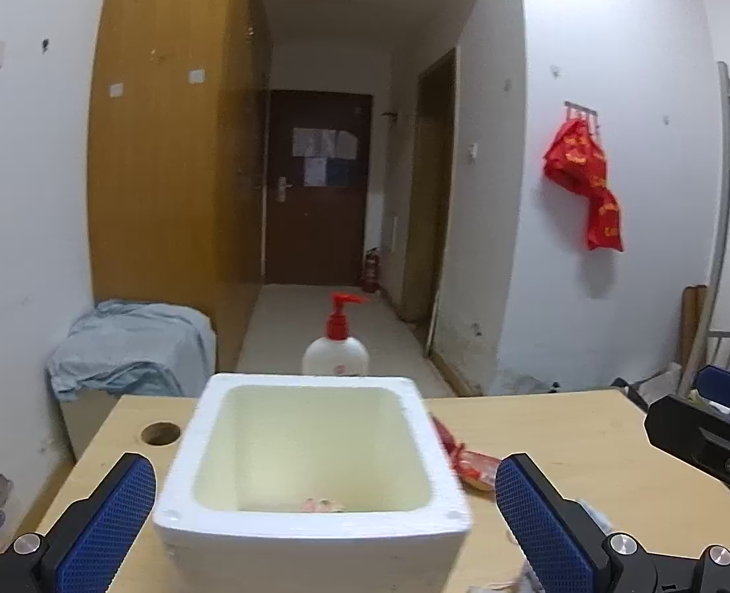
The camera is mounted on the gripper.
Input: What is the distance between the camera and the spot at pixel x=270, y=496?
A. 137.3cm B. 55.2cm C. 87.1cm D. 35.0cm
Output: D
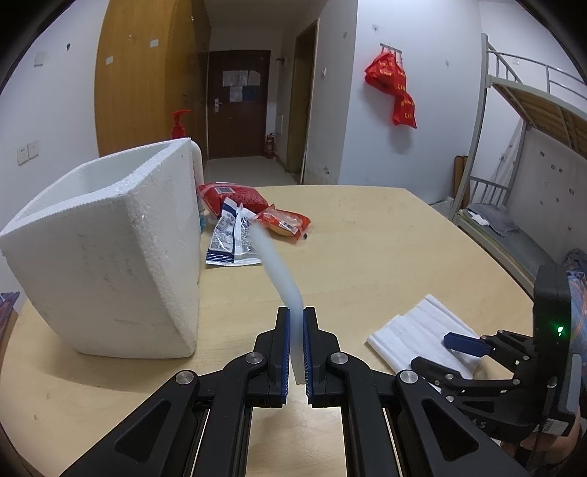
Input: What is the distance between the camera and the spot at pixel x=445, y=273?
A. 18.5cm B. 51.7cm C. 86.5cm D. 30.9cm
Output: D
